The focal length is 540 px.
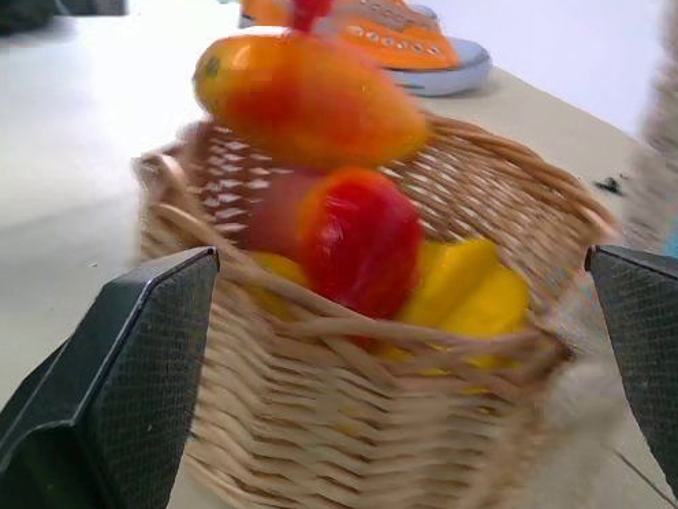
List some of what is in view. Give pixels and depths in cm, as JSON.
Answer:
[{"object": "red apple-like fruit", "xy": [360, 238], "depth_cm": 18.8}]

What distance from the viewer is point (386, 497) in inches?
6.23

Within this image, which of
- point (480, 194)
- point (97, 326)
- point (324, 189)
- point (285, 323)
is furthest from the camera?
point (480, 194)

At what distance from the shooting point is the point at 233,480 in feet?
0.583

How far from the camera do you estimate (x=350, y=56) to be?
0.733 feet

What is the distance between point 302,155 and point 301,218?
3.3 cm

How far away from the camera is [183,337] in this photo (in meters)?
0.083

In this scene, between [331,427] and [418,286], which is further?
[418,286]

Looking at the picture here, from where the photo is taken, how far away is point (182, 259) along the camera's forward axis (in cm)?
9.0

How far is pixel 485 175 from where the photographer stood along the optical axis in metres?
0.282

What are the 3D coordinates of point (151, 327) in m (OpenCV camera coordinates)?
(-0.025, 0.010, 0.072)

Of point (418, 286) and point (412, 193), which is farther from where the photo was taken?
point (412, 193)

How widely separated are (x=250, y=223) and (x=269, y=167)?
29mm

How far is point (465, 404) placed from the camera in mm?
138

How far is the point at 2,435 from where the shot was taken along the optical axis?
0.056m

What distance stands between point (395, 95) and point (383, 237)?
0.259 ft

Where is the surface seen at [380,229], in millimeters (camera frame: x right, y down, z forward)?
(15, -9, 193)

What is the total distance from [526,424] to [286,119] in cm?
14.1
